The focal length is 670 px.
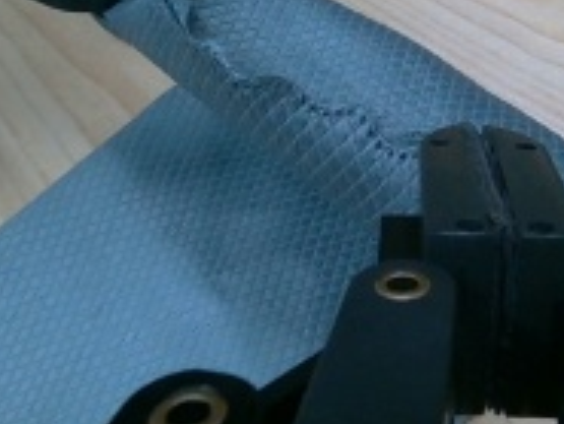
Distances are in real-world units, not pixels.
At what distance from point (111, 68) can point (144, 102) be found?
20mm

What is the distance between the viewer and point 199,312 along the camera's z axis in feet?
0.560

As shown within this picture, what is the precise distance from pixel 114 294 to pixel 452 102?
0.100 metres

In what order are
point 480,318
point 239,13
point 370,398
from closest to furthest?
1. point 370,398
2. point 480,318
3. point 239,13

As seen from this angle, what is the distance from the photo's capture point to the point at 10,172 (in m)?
0.209

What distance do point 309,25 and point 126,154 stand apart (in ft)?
0.249

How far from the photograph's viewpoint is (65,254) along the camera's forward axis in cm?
18.9

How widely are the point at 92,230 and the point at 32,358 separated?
3.4 centimetres

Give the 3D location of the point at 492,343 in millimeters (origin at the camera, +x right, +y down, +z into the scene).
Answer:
(25, 16, 77)

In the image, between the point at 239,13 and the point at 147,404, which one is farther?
the point at 239,13

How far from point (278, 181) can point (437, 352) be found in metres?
0.124

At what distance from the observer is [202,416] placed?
0.062 m

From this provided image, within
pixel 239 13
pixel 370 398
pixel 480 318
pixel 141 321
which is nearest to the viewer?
pixel 370 398

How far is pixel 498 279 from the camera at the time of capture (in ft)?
0.242

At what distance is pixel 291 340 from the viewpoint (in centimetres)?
15.4

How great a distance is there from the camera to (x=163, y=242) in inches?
7.22

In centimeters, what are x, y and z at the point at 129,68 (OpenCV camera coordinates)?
(-4.6, -4.5, 21.7)

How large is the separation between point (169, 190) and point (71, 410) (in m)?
0.058

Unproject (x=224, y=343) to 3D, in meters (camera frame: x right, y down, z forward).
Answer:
(-0.012, 0.030, 0.161)

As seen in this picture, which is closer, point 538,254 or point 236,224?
point 538,254

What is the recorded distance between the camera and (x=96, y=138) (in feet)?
0.678

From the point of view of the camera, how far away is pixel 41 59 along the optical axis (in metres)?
0.229

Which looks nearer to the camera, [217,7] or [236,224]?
[217,7]
